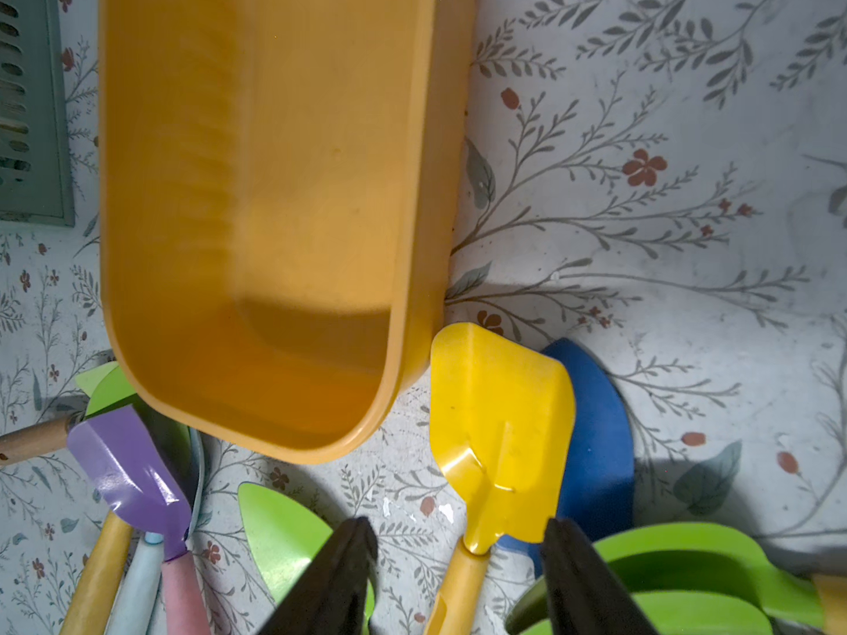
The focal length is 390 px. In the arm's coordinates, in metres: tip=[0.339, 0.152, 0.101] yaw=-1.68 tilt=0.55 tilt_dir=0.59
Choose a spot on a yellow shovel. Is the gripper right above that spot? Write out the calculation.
Yellow shovel: pixel (502, 394)
Spot straight below the gripper: (528, 435)
Gap right in the picture ≈ -0.012 m
Gap up in the picture ≈ 0.015 m
Picture right, in the arm's axes = (cos(yaw), sin(yaw)) = (cos(-1.68), sin(-1.68)) = (-0.109, -0.994)
Picture up, in the arm's axes = (-sin(yaw), cos(yaw)) = (0.994, -0.109)
Move = gap right × picture right + gap up × picture up = -0.012 × (-0.109, -0.994) + 0.015 × (0.994, -0.109) = (0.016, 0.010) m
Target = tip + move = (0.339, 0.152) + (0.016, 0.010) = (0.355, 0.162) m
Length of the move = √(0.016² + 0.010²) = 0.019 m
Lined up (within 0.02 m)? 0.019 < 0.02, so yes
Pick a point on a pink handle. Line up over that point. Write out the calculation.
Pink handle: pixel (189, 630)
Spot straight below the gripper: (528, 435)
Gap right in the picture ≈ -0.222 m
Gap up in the picture ≈ -0.152 m
Picture right, in the arm's axes = (cos(yaw), sin(yaw)) = (cos(-1.68), sin(-1.68)) = (-0.109, -0.994)
Picture up, in the arm's axes = (-sin(yaw), cos(yaw)) = (0.994, -0.109)
Move = gap right × picture right + gap up × picture up = -0.222 × (-0.109, -0.994) + (-0.152) × (0.994, -0.109) = (-0.127, 0.237) m
Target = tip + move = (0.339, 0.152) + (-0.127, 0.237) = (0.212, 0.389) m
Length of the move = √((-0.127)² + 0.237²) = 0.269 m
Lined up to begin with (within 0.02 m)? 0.269 ≥ 0.02, so no
